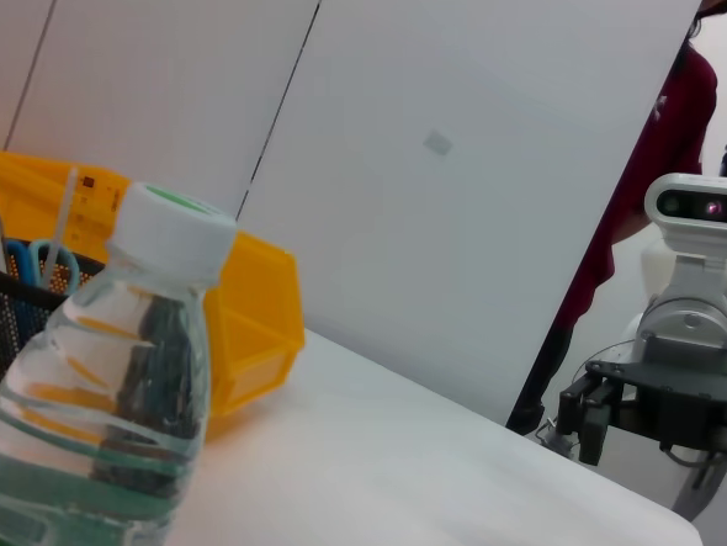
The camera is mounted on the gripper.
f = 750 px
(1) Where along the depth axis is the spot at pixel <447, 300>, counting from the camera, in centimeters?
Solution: approximately 88.3 cm
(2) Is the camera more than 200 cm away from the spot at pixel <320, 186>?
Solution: no
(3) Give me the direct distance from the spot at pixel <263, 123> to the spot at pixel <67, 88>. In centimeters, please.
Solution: approximately 33.9 cm
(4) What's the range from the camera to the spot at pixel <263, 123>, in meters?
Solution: approximately 0.889 m
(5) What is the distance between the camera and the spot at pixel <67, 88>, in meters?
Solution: approximately 0.568 m
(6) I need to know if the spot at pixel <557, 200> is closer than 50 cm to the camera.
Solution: no
